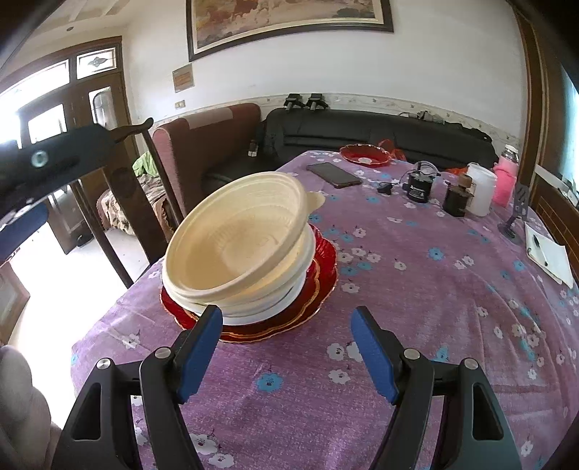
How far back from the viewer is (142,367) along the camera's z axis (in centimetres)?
6.0

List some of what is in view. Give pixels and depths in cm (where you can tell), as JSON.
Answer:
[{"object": "dark phone", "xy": [335, 175], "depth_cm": 52.6}, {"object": "pink bottle", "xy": [507, 181]}, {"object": "notebook", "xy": [550, 253]}, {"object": "red plate", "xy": [322, 286], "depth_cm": 21.5}, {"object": "white bowl", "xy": [290, 297]}, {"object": "small red dish", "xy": [367, 156], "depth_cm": 64.6}]

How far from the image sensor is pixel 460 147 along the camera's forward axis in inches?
40.51

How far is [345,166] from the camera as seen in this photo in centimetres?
58.2

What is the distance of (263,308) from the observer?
17.1 cm

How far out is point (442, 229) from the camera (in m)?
0.34

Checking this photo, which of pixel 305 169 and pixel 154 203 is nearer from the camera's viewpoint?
pixel 305 169

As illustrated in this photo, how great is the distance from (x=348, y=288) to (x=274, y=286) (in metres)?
0.14

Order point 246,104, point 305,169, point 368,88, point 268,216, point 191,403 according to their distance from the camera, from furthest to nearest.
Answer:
point 246,104
point 368,88
point 305,169
point 268,216
point 191,403

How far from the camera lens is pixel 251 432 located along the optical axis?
5.46 inches

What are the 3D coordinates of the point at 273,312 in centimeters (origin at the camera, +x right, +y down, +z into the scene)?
(-1.0, 5.2, 18.1)

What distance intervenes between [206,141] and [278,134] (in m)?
0.55

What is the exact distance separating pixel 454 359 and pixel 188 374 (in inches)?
9.80

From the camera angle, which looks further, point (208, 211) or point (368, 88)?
point (368, 88)

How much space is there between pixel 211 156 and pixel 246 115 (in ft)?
1.68

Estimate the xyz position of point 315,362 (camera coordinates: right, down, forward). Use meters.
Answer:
(0.028, 0.107, 0.191)

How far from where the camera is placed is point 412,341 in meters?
0.19

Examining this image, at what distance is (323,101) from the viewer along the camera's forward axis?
140.8cm
